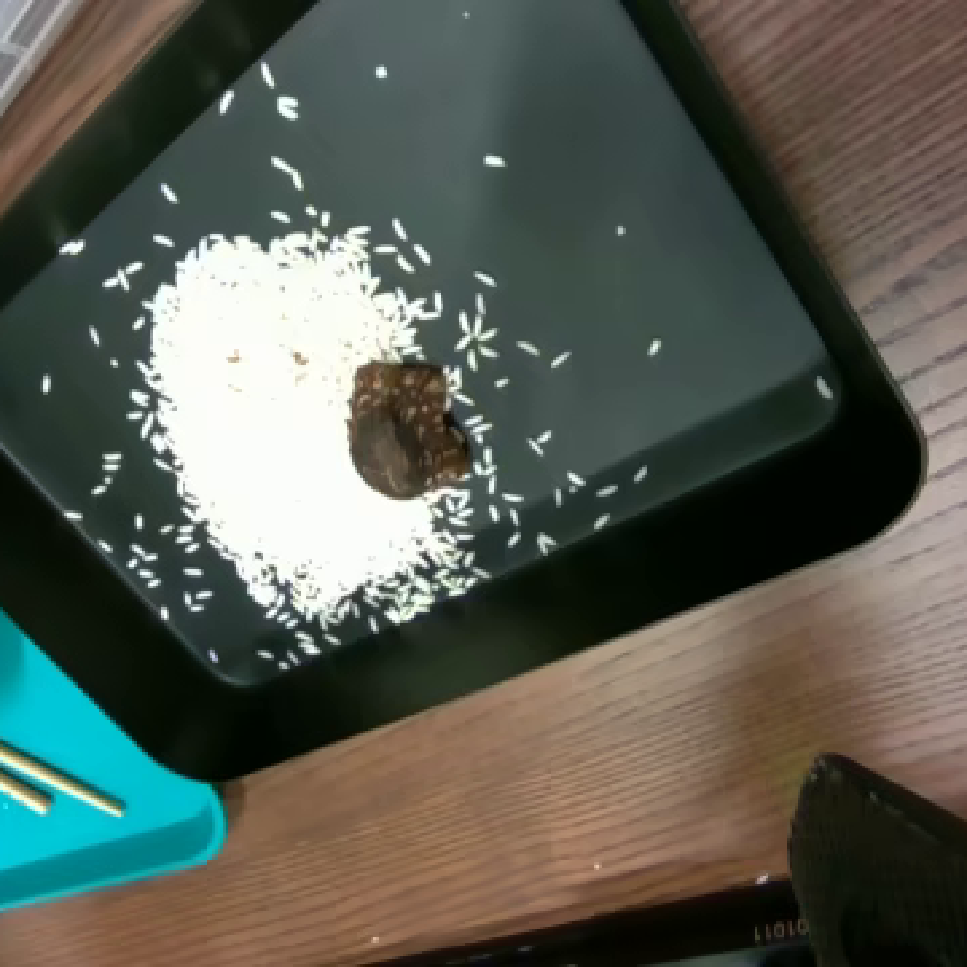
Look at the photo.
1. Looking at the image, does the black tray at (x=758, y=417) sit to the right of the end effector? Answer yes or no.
Yes
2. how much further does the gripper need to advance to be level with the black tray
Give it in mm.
154 millimeters
